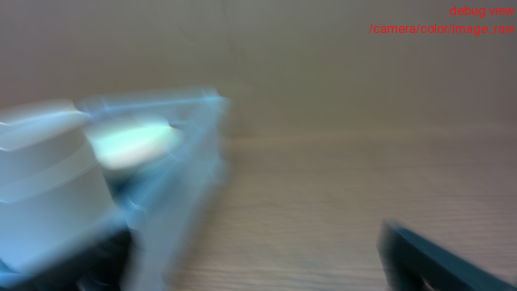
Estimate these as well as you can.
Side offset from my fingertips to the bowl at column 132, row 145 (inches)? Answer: 8.7 to the left
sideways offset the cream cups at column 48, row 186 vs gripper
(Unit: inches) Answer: 5.4 to the left
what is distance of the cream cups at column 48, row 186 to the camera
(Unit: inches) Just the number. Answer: 6.7
